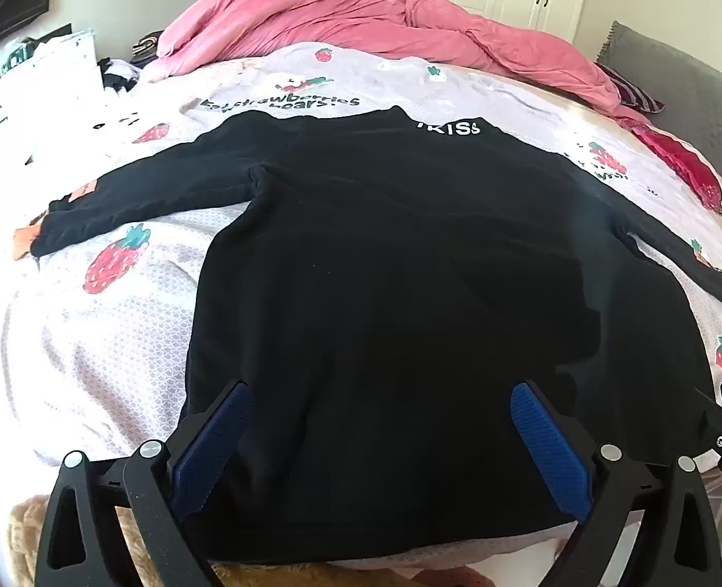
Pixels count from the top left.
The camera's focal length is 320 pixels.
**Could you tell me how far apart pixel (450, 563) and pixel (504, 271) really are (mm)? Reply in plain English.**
approx 188 mm

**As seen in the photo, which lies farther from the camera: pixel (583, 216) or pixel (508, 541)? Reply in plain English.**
Pixel (583, 216) is deeper.

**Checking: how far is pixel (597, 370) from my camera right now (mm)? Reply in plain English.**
159 mm.

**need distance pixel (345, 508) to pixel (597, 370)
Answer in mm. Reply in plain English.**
Just about 171 mm.

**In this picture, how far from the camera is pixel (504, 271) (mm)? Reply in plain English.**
The camera is 204 mm from pixel (504, 271).

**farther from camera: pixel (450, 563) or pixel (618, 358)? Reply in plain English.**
Looks like pixel (618, 358).

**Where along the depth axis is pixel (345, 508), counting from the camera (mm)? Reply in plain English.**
Approximately 120 mm.

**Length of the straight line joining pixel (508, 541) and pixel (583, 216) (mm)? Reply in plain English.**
It comes to 321 mm.

